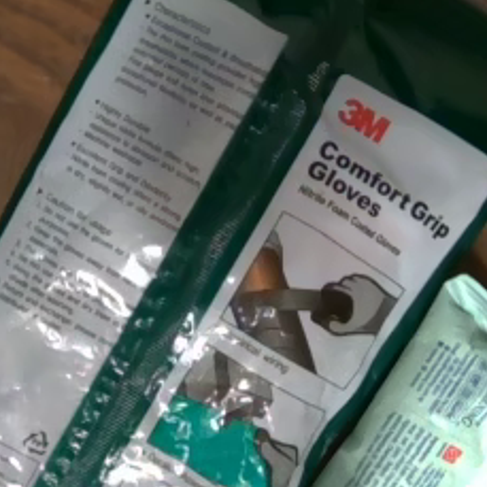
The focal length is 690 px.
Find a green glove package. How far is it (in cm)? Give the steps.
Location: (305, 113)
Edge pixels: (0, 225), (335, 435)
Span in pixels = sqrt((335 - 0)**2 + (435 - 225)**2) = 395 px
Physical span ~ 12.8 cm
Distance from the camera = focal length * physical span / span in pixels = 690 * 12.8 / 395 = 22.4 cm
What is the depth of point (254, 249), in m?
0.213
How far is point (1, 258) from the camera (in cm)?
22.7
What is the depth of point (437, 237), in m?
0.218
